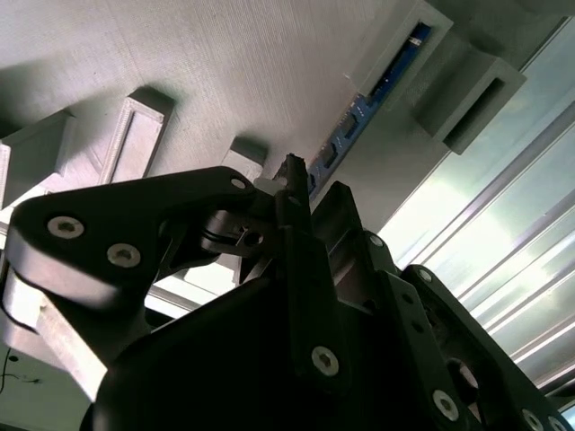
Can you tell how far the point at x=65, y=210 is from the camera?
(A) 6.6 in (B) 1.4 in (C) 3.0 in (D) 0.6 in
(C) 3.0 in

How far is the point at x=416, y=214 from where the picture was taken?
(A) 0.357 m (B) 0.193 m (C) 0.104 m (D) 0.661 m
(B) 0.193 m

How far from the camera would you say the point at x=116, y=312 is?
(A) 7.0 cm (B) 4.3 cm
(A) 7.0 cm

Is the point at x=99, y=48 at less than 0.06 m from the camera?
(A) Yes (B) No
(B) No

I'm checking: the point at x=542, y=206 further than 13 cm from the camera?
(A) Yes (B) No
(A) Yes

